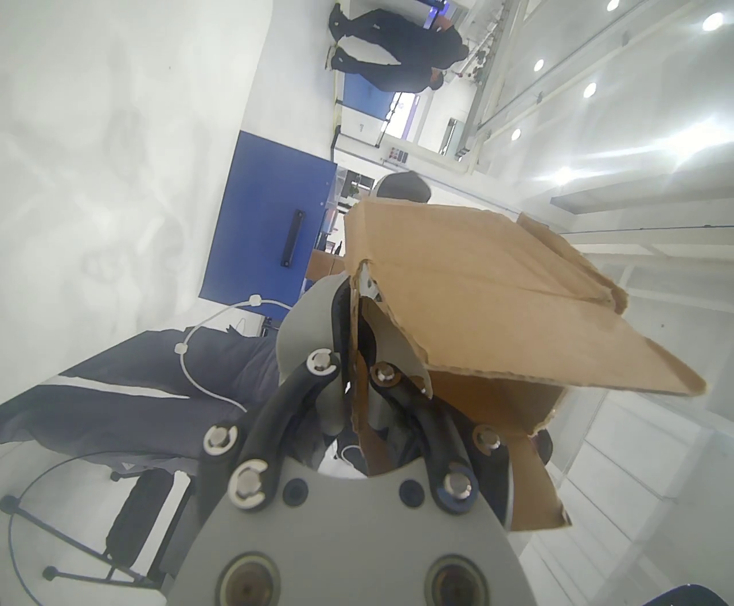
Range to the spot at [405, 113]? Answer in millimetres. Roughly 6177 mm.
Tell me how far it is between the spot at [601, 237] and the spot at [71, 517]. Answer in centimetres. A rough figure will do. Approximately 699 cm.
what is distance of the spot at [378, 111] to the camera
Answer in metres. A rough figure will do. Roughly 4.82 m from the viewpoint.
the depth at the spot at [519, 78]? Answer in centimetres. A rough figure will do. It's 494 cm away.
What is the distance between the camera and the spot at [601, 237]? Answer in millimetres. 4611 mm, roughly.
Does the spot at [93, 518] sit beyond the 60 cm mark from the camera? Yes.
